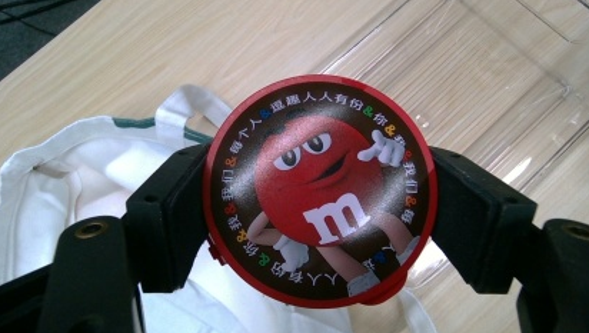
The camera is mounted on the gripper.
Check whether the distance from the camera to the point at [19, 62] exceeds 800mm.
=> Yes.
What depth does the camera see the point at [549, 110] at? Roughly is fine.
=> 295mm.
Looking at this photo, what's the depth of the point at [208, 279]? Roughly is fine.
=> 282mm.
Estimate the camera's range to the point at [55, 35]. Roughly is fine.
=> 1076mm.
